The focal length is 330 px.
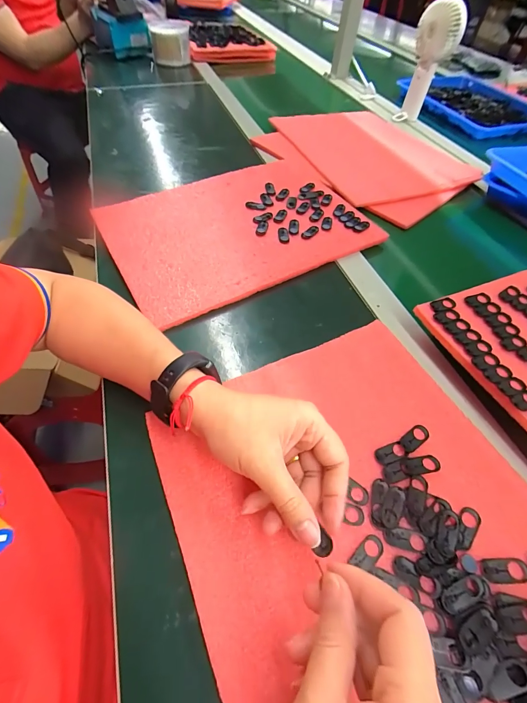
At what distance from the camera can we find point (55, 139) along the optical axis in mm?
1202

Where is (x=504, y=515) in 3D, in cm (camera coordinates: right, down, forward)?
(18.2, 12.3, 25.7)

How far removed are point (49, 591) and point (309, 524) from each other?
0.544ft

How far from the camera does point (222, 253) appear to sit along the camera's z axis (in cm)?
41.8

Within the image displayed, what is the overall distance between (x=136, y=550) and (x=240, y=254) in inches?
12.85

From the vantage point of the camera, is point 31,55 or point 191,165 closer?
point 191,165

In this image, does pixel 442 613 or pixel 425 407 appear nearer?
pixel 442 613

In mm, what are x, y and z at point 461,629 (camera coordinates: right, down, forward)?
(124, 173, 215)

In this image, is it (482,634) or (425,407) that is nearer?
(482,634)

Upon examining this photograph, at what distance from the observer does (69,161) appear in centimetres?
125.6

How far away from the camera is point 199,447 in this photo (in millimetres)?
279

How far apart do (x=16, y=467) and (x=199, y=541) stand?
138 millimetres

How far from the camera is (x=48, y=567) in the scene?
8.35 inches

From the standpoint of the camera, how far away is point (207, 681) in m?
0.204

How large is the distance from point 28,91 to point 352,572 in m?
1.658

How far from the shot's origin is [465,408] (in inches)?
12.32

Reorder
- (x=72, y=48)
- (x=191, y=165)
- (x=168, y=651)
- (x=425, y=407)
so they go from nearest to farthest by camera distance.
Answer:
(x=168, y=651) < (x=425, y=407) < (x=191, y=165) < (x=72, y=48)

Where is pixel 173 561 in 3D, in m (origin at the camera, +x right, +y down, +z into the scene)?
(-0.065, 0.148, 0.239)

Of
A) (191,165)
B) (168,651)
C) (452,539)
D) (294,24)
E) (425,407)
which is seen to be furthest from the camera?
(294,24)

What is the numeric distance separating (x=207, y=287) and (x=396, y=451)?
260 mm

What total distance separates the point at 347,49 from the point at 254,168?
676 mm

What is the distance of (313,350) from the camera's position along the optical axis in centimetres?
34.1

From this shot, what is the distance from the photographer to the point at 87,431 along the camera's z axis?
3.032 feet
